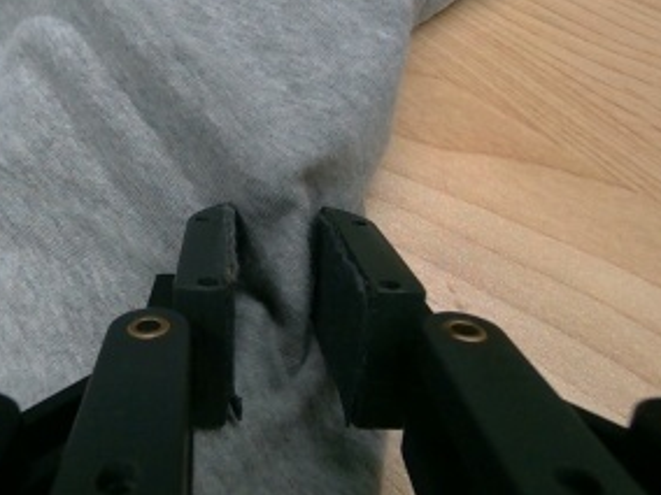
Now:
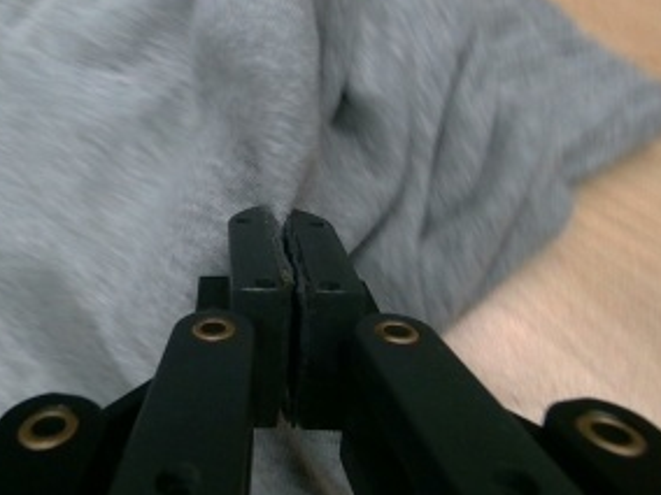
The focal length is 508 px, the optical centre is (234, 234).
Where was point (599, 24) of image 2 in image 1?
out of view
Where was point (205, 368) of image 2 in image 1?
on the gripper
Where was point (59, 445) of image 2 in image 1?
on the gripper
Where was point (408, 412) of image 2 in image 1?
on the gripper
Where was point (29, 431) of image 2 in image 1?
on the gripper
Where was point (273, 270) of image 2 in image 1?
on the gripper
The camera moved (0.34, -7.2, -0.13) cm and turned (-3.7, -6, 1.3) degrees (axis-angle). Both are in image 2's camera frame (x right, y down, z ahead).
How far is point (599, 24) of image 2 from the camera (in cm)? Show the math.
In image 1: out of view, so can't triangulate
Depth ≈ 16.1 cm
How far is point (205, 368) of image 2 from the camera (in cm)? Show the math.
In image 1: it moves with the camera, so can't triangulate
Depth ≈ 6.4 cm
